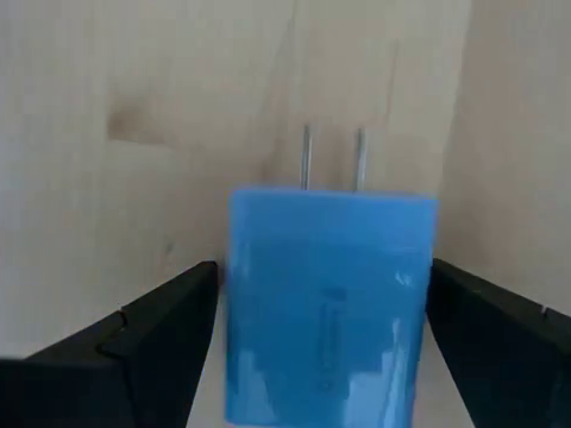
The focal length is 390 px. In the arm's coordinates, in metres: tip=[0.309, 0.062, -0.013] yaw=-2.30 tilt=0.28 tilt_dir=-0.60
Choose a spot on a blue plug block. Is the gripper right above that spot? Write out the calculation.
Blue plug block: at (328, 302)
Spot straight below the gripper: (326, 278)
Gap right in the picture ≈ -0.001 m
Gap up in the picture ≈ -0.001 m
Picture right, in the arm's axes = (cos(yaw), sin(yaw)) = (cos(-2.30), sin(-2.30)) = (-0.666, -0.746)
Picture up, in the arm's axes = (-sin(yaw), cos(yaw)) = (0.746, -0.666)
Move = gap right * picture right + gap up * picture up = -0.001 * (-0.666, -0.746) + (-0.001) * (0.746, -0.666) = (0.000, 0.001) m
Target = tip + move = (0.309, 0.062) + (0.000, 0.001) = (0.309, 0.063) m
Distance to move = sqrt(0.000^2 + 0.001^2) = 0.001 m
Lined up (within 0.02 m)? 0.001 < 0.02, so yes
